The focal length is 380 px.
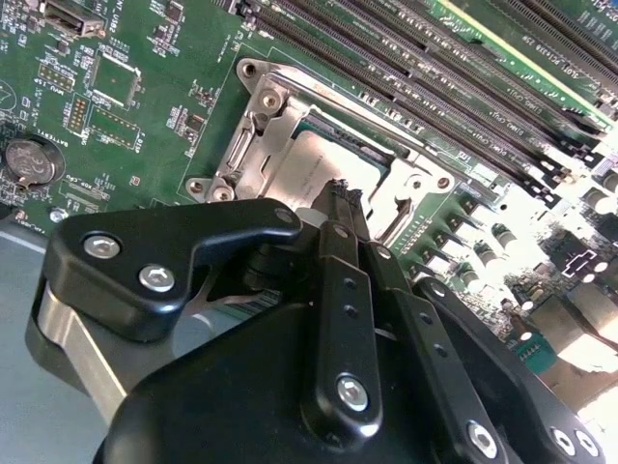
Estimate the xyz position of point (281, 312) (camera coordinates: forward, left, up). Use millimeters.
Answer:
(84, 6, -18)

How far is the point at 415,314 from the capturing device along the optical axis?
93 millimetres

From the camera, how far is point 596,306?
0.18 meters

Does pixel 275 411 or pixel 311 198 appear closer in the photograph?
pixel 275 411

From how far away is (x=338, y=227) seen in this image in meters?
0.13

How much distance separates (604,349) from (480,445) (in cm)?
15.8

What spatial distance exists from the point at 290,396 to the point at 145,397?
0.02 meters

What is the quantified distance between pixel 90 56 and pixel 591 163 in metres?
0.20

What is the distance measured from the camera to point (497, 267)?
0.590ft

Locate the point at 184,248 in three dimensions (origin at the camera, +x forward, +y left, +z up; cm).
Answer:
(8.2, 2.7, -0.4)

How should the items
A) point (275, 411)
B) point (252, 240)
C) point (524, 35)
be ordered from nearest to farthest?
1. point (275, 411)
2. point (252, 240)
3. point (524, 35)

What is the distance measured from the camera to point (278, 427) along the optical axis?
0.06 meters

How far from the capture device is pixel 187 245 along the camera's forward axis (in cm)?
8.4

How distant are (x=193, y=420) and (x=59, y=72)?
6.01 inches

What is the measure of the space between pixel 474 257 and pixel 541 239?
0.104ft

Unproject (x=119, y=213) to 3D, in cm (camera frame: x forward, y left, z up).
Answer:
(8.2, 4.1, 0.4)

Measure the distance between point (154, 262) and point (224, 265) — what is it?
0.110ft

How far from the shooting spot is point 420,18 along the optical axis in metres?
0.13

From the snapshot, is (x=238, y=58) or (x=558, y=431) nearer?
(x=558, y=431)

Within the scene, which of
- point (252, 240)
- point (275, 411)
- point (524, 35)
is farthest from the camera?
point (524, 35)

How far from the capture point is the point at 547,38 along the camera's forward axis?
0.447ft

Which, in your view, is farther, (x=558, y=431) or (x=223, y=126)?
(x=223, y=126)

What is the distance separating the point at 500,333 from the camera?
212 millimetres
